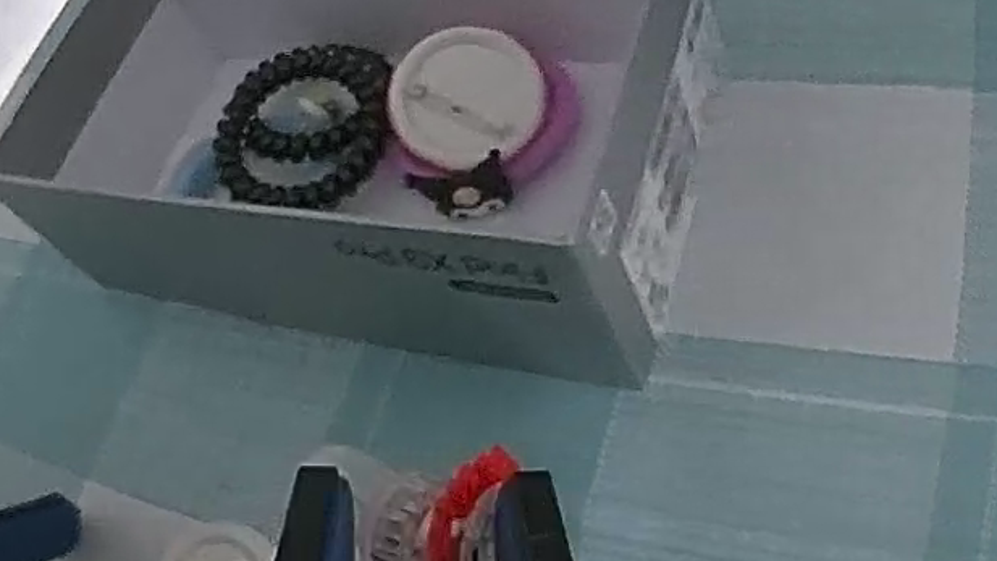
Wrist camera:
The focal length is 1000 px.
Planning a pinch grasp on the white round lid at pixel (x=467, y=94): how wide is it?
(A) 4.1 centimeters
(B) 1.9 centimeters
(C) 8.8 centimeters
A

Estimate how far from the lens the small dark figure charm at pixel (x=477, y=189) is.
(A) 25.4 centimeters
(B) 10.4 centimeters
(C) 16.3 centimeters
A

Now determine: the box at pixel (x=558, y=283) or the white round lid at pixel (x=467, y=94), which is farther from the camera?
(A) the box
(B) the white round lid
B

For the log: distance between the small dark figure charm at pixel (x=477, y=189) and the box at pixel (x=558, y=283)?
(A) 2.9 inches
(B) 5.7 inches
A

